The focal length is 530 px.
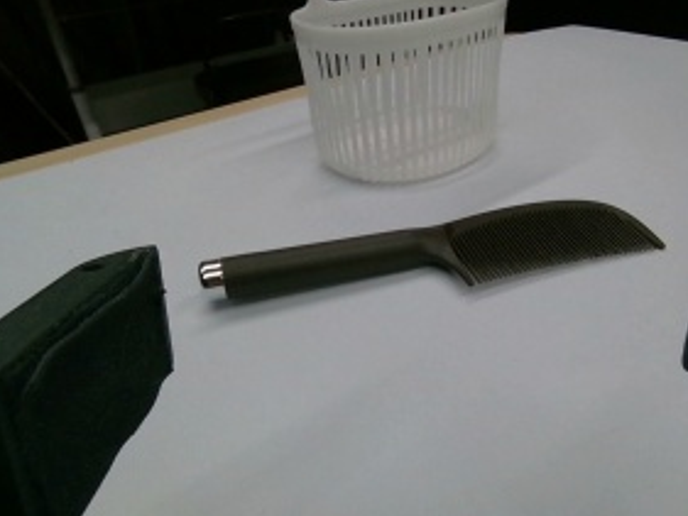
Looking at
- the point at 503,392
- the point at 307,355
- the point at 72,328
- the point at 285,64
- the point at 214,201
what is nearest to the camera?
the point at 72,328

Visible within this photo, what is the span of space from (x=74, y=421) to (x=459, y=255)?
196 mm

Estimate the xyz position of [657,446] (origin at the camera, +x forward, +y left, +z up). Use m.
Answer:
(0.159, -0.099, -0.060)

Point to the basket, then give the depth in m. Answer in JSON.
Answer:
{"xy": [400, 79], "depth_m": 0.286}

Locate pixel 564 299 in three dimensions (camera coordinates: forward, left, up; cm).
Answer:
(22.2, -9.5, -1.8)

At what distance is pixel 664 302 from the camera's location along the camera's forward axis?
21.4cm

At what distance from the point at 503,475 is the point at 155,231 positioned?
8.87 inches

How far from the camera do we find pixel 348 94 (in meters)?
0.298

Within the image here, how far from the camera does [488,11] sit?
0.946ft

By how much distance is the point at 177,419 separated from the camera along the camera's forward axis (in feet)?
0.619

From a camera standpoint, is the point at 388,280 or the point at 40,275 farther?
the point at 40,275

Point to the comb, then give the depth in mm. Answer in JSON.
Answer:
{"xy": [427, 253], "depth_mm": 248}

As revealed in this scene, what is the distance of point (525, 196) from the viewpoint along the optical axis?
0.986 ft

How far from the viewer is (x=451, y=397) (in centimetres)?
18.4

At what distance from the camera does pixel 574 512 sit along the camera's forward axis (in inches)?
5.70

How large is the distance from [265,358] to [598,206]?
0.620 ft

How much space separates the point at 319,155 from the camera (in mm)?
353

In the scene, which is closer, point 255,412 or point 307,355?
point 255,412

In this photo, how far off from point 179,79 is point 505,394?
168.6cm
